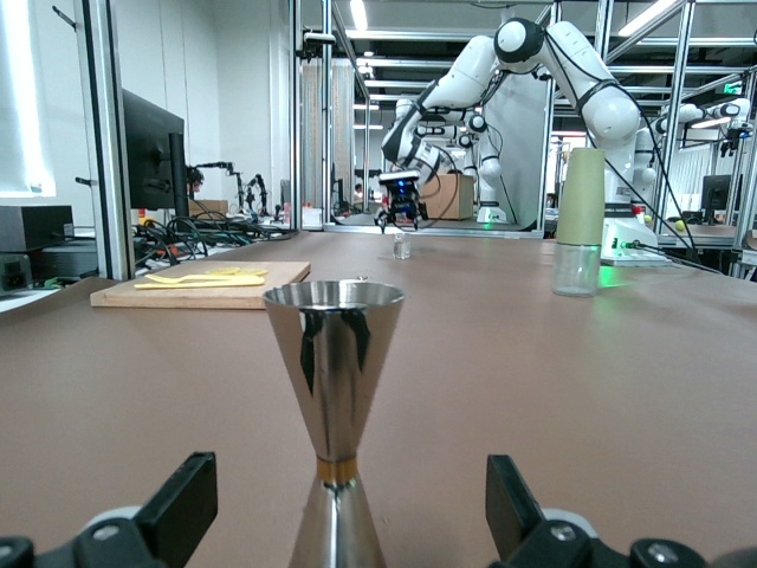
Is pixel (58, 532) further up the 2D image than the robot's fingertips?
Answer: no
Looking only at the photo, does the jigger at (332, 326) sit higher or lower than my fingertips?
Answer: higher
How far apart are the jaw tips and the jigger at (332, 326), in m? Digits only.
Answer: 0.059
